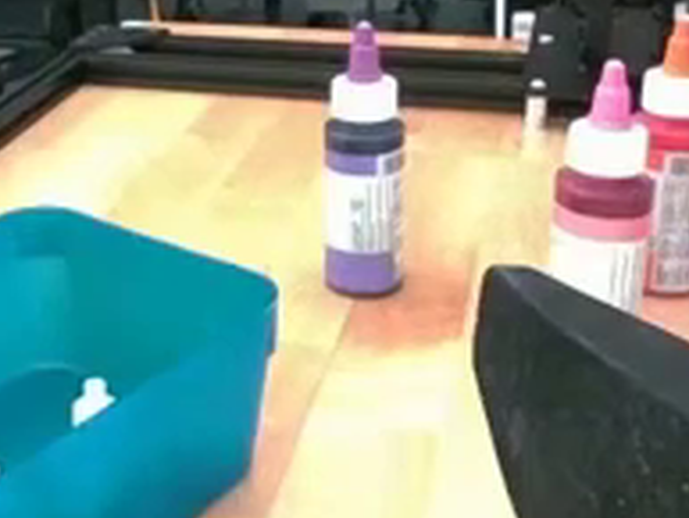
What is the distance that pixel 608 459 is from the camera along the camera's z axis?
92mm

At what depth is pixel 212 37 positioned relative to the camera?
88.4 centimetres

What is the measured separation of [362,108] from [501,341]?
0.40 m

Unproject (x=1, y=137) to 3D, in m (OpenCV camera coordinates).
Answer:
(-0.212, -0.074, 0.690)

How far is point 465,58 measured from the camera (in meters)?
0.83

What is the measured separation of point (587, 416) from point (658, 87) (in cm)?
44.3

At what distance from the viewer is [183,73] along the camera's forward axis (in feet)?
2.67

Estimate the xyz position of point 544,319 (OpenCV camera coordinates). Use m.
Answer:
(0.015, 0.005, 0.100)

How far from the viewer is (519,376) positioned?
0.10 metres

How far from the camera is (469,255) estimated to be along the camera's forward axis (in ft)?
1.91

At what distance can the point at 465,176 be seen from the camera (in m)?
0.68

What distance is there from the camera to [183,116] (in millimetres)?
756

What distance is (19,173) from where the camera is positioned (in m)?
0.66

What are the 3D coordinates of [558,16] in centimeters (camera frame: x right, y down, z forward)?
(13.6, -16.1, 78.7)
